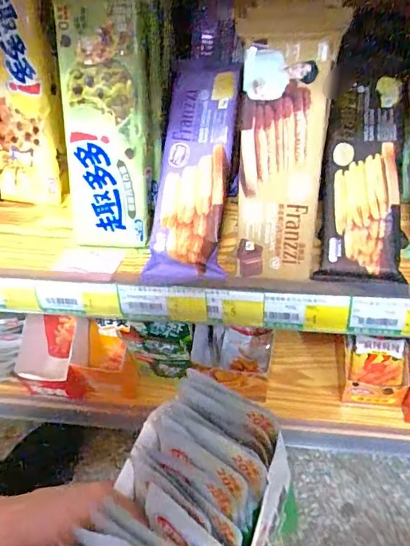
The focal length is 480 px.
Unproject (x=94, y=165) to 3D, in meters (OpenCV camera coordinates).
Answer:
(-0.094, -0.091, 0.407)

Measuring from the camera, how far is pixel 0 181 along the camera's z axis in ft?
1.570

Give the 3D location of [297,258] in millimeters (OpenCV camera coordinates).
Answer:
(74, -12, 381)

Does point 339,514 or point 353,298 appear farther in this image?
point 339,514

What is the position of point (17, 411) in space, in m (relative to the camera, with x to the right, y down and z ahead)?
(-0.264, 0.194, 0.669)

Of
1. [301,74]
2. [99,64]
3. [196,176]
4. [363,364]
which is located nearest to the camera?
[301,74]

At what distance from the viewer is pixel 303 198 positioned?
36.5 cm

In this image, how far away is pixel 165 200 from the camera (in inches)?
16.22

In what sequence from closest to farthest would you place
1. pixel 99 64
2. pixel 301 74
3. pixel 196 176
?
1. pixel 301 74
2. pixel 99 64
3. pixel 196 176

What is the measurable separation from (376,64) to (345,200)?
0.120 meters

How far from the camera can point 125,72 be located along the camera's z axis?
14.81 inches

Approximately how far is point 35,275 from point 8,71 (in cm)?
18.6

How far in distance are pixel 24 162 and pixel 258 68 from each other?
24.8cm

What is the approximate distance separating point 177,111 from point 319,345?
38.7 cm

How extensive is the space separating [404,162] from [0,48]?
0.373m

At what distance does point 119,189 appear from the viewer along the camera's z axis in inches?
16.24

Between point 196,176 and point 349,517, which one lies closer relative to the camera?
point 196,176

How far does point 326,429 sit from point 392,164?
35.6cm

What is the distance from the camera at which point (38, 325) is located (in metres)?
0.646

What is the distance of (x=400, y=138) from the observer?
40.4 cm

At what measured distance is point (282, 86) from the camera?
344 mm

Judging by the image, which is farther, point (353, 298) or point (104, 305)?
point (104, 305)

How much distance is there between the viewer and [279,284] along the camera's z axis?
39.2 cm
